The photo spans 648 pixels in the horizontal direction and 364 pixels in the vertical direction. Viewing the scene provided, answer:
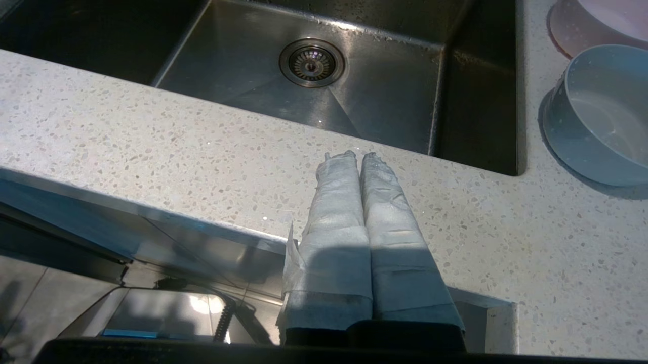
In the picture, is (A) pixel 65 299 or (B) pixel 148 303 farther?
(A) pixel 65 299

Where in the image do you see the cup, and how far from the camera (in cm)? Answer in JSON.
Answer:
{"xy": [602, 22], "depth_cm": 29.2}

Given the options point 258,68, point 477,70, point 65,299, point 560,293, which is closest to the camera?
point 560,293

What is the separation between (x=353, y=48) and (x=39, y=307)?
1192 millimetres

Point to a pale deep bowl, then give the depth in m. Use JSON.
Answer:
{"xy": [602, 116], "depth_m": 0.301}

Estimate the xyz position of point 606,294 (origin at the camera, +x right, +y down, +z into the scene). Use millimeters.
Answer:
(200, 79, 230)

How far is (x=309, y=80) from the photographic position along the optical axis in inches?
23.61

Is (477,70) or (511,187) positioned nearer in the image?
(511,187)

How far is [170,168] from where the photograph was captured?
0.814ft

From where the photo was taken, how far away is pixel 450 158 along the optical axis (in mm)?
467

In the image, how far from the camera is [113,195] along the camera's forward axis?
0.777 ft

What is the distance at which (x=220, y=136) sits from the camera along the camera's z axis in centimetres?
26.3

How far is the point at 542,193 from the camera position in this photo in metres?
0.263

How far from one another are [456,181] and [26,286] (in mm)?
1332

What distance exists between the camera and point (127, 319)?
742 mm

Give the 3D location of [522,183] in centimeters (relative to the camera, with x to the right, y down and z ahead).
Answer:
(16.1, -0.1, 26.6)

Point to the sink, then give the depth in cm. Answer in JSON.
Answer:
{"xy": [384, 100], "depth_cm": 59.0}

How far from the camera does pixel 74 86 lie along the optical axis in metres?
0.273

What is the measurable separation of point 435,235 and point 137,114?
0.837 ft

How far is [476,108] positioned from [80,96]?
43.3 cm
